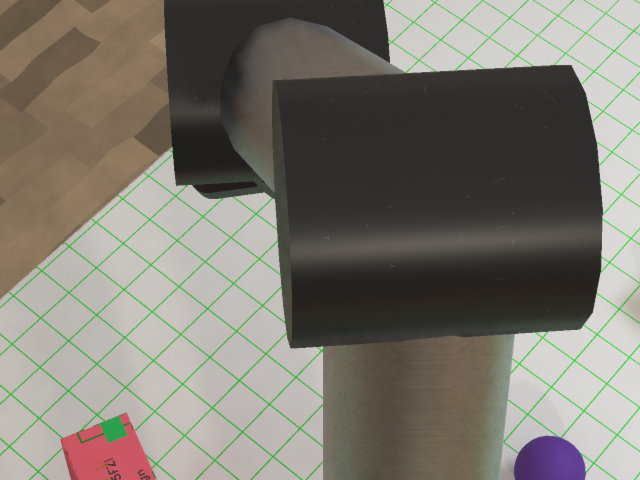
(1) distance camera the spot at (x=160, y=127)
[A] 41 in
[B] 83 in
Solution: B
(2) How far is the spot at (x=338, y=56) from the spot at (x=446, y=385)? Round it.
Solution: 5 in
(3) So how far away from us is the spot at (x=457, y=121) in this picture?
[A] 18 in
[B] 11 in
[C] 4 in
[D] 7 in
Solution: A
